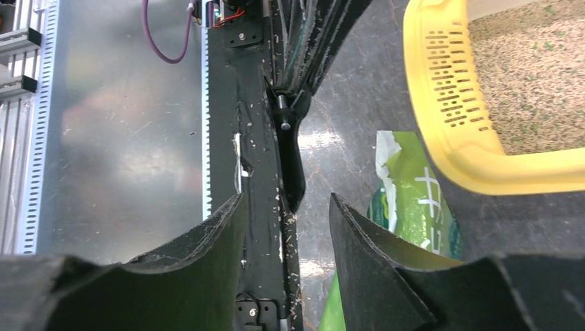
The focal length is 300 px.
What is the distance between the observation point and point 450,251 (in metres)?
0.258

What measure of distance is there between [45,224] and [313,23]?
65.6 cm

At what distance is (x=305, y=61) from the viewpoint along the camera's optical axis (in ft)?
0.440

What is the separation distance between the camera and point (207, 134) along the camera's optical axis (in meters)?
0.500

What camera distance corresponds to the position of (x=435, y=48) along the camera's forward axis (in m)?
0.349

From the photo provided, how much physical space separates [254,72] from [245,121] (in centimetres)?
8.5

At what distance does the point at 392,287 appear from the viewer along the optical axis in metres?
0.059

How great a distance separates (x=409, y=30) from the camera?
36.3 cm

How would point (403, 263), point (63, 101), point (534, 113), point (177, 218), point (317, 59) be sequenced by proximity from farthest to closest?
point (63, 101) → point (177, 218) → point (534, 113) → point (317, 59) → point (403, 263)

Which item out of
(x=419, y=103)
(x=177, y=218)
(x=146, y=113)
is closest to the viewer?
(x=419, y=103)

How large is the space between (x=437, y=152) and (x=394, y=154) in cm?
12.3

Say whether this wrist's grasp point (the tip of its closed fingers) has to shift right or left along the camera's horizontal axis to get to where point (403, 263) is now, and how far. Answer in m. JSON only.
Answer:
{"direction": "right", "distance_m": 0.028}

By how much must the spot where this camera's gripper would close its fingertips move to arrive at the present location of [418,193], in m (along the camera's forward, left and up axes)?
(0.079, -0.100, -0.003)

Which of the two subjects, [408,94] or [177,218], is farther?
[177,218]

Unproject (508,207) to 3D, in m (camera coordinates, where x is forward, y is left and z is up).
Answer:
(0.381, -0.282, -0.053)

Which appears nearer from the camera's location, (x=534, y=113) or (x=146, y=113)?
(x=534, y=113)

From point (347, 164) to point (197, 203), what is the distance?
0.809 ft

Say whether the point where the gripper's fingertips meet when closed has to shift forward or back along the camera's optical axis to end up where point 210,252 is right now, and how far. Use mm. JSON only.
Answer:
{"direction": "back", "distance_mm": 68}

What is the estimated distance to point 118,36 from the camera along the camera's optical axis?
0.587 meters

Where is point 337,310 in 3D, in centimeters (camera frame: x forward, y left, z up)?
(26.3, -4.1, -12.9)

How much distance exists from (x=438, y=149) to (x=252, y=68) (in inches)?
12.64

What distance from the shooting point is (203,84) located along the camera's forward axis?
1.701 ft

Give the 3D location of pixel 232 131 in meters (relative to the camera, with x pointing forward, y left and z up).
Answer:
(0.489, 0.097, 0.057)

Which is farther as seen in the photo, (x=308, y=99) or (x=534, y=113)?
(x=534, y=113)

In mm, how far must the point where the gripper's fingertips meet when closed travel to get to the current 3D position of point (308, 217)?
298

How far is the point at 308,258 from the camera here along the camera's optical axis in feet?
1.411

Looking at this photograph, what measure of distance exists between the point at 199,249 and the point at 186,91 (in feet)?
1.626
